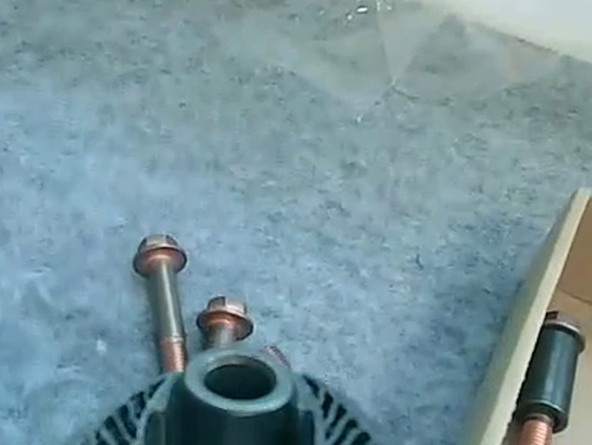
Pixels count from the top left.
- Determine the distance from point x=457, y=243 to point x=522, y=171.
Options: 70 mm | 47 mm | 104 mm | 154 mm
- 70 mm
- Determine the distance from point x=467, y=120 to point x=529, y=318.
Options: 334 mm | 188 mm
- 188 mm
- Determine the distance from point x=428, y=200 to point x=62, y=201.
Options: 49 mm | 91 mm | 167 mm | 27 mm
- 167 mm
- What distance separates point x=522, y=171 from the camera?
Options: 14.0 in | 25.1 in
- 14.0 in
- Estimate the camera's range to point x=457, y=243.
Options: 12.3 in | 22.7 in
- 12.3 in
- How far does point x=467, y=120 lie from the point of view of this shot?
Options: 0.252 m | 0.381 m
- 0.381 m
